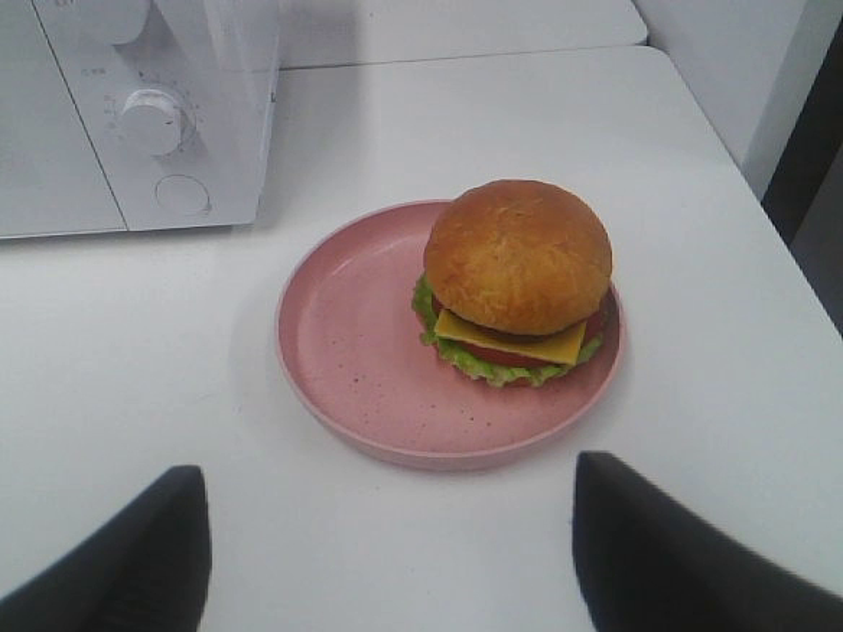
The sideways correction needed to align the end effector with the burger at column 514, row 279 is 0.070 m to the right.
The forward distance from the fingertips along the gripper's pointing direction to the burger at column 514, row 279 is 0.264 m.
